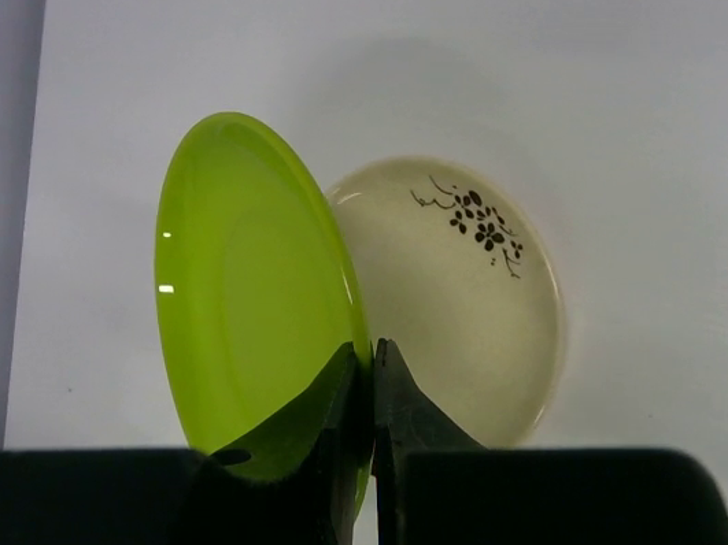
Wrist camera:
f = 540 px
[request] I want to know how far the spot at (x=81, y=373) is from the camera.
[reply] 42.4 centimeters
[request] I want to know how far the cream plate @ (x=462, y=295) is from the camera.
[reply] 23.2 centimeters
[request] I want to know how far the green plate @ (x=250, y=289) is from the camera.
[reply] 21.1 centimeters
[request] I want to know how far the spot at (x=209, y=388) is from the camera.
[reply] 23.5 centimeters
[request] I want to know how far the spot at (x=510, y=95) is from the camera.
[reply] 22.8 centimeters
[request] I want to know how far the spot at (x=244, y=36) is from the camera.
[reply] 32.3 centimeters
